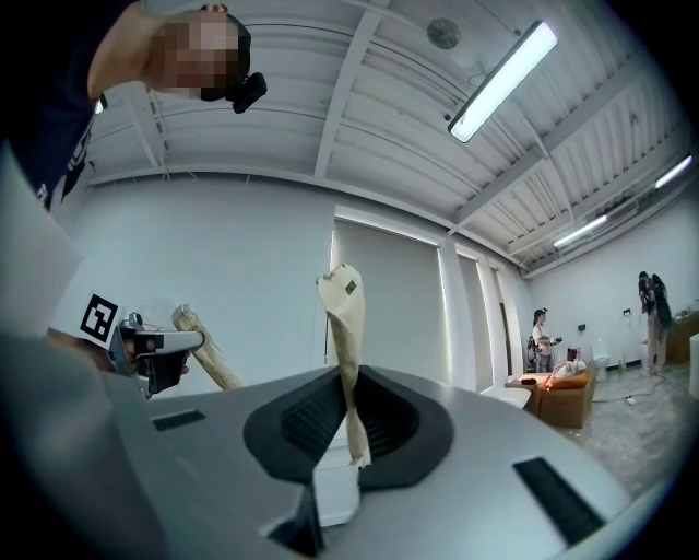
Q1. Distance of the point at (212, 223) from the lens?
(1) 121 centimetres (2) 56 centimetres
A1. (1)

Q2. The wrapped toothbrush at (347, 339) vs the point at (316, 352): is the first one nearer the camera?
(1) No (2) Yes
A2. (2)

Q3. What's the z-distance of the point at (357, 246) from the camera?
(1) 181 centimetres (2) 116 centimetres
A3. (1)

